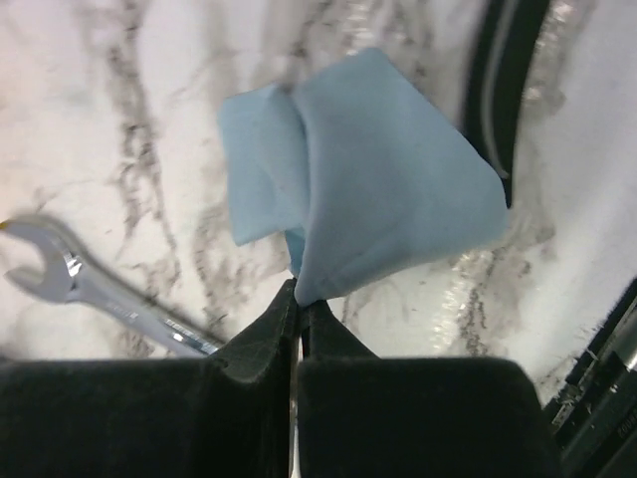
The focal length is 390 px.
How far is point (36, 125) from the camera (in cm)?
17.3
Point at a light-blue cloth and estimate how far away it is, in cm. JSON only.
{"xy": [345, 163], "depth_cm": 13.3}
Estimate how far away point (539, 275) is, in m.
0.148
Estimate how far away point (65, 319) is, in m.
0.222
